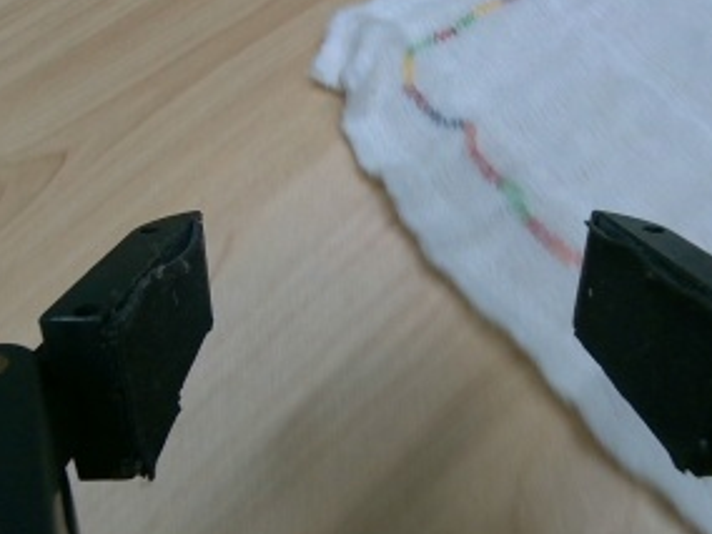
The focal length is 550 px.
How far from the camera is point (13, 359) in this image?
7.0 cm

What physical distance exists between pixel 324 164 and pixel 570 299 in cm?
7.9

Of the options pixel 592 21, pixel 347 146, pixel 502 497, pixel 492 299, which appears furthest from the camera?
pixel 592 21

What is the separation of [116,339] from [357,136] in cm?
11.3

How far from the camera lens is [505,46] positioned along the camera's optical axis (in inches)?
7.17

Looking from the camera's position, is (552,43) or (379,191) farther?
(552,43)

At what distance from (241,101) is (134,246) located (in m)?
0.101

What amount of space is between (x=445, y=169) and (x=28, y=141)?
0.132 metres

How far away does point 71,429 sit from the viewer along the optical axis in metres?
0.073

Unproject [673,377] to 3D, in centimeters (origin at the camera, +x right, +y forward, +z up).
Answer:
(4.7, 7.9, -1.6)

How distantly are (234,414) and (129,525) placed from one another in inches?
1.25

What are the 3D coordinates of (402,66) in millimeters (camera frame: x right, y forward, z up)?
(15, 180, 67)

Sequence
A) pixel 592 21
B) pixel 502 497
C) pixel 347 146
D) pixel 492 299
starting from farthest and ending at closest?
pixel 592 21 → pixel 347 146 → pixel 492 299 → pixel 502 497

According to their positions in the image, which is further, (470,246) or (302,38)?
(302,38)

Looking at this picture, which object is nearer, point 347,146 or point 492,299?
point 492,299

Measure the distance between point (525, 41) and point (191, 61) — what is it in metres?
0.114

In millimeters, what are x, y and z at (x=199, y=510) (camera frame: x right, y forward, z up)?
(-35, 121, -54)

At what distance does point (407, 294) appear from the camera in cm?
14.2

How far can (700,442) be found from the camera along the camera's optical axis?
0.075 meters

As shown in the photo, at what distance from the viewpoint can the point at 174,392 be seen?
87mm

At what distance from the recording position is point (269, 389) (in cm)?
13.3

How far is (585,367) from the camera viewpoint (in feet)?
0.430

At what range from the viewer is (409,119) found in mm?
169
